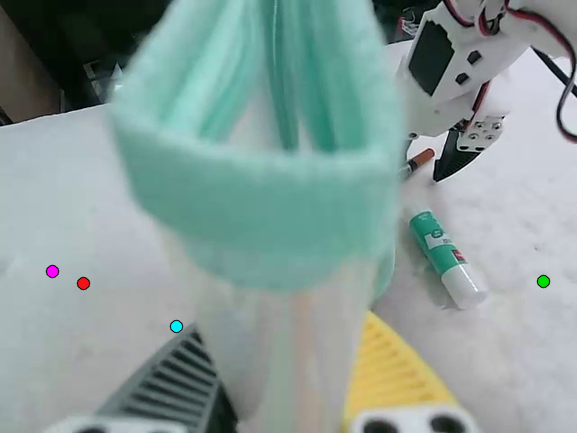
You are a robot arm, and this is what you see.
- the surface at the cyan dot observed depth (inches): 10.2
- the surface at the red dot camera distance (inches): 11.3
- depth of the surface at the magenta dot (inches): 11.6
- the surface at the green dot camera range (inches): 10.3
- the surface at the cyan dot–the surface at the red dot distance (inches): 3.2
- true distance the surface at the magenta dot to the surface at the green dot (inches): 13.2
